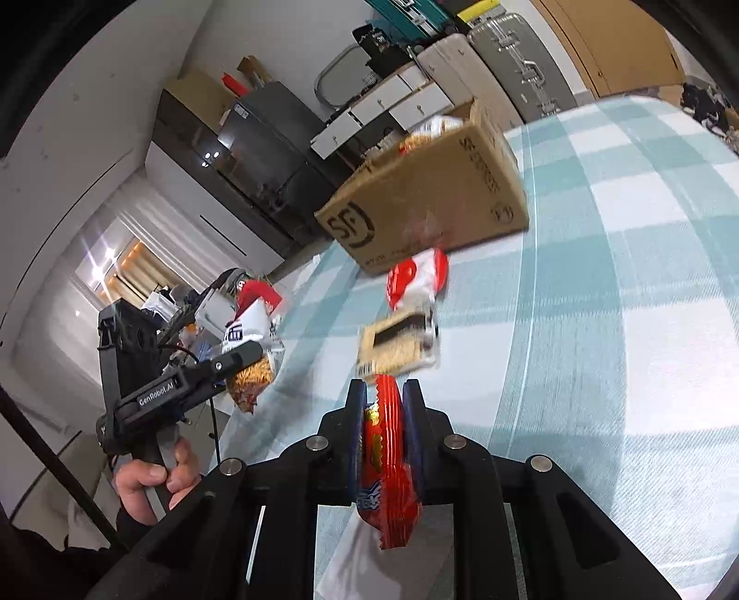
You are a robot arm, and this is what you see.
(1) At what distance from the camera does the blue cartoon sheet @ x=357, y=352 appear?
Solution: Not in the image.
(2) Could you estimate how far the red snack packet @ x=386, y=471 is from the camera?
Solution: Approx. 0.087 m.
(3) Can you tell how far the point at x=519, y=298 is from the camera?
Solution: Approx. 0.189 m.
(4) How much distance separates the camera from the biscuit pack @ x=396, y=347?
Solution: Approx. 0.231 m.
